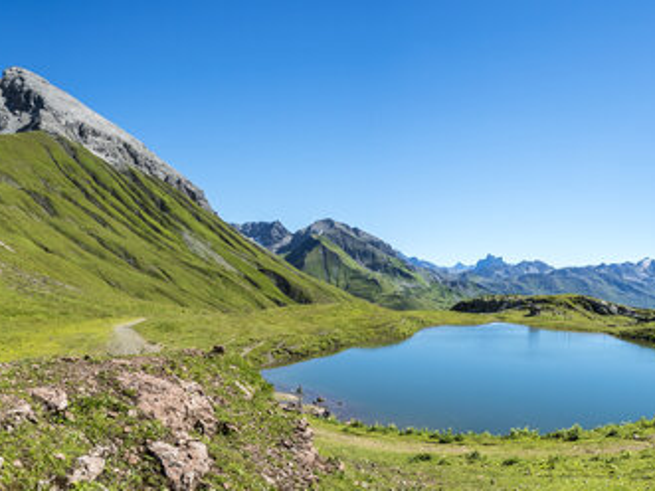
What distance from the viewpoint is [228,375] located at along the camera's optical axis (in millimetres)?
28961

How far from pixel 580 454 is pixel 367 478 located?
63.2ft

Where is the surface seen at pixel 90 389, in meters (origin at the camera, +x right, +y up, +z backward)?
(-9.76, -5.89, -20.14)

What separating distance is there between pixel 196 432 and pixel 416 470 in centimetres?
1748

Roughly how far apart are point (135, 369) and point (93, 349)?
5643 cm

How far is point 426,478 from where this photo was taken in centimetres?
3020

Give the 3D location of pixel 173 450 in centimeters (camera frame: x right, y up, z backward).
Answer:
(-581, -770, -1841)

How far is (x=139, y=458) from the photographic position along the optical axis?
17.5 metres

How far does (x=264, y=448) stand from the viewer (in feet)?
77.0

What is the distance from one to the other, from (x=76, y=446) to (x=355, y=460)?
20.3m

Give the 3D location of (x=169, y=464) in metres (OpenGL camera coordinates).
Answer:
(-5.73, -7.90, -17.71)

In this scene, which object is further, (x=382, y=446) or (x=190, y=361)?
(x=382, y=446)

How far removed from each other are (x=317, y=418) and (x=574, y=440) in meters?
26.3

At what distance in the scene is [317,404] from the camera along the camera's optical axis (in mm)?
68768

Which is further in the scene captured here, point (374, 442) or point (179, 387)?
point (374, 442)

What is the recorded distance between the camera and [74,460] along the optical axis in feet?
51.9

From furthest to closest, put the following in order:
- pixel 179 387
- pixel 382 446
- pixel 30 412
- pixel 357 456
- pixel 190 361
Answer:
pixel 382 446 > pixel 357 456 > pixel 190 361 > pixel 179 387 > pixel 30 412

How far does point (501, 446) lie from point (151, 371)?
31.3 meters

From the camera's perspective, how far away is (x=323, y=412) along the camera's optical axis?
59137mm

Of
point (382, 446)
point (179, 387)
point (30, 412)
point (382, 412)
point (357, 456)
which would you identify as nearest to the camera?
point (30, 412)

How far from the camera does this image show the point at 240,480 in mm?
19212

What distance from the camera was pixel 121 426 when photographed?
1861 centimetres

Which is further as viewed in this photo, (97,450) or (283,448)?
(283,448)
